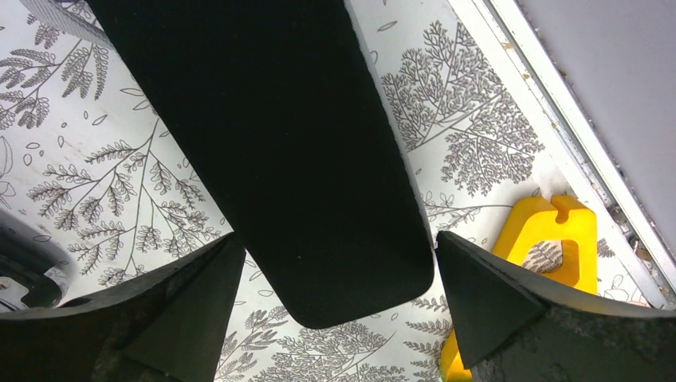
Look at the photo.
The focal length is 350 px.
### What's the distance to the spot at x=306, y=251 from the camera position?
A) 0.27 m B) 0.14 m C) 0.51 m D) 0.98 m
B

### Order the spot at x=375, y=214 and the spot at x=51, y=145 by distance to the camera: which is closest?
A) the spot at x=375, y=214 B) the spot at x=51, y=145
A

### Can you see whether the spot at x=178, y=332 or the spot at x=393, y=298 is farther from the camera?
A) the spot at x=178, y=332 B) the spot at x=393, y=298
B

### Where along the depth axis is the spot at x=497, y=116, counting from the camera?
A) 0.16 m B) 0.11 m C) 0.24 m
A

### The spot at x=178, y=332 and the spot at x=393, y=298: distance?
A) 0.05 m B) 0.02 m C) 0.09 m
C

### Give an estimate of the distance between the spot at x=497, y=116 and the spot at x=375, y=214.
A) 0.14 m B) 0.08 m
B

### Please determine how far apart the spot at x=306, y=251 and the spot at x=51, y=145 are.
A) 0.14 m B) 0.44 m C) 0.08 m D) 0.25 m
A

